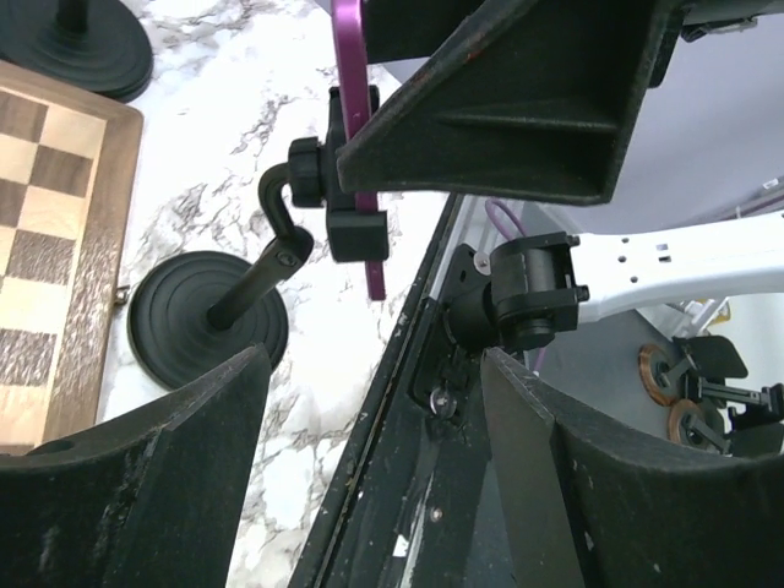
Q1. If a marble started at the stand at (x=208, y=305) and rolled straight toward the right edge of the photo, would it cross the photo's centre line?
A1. yes

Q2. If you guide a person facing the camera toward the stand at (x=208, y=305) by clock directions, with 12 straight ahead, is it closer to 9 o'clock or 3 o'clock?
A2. 3 o'clock

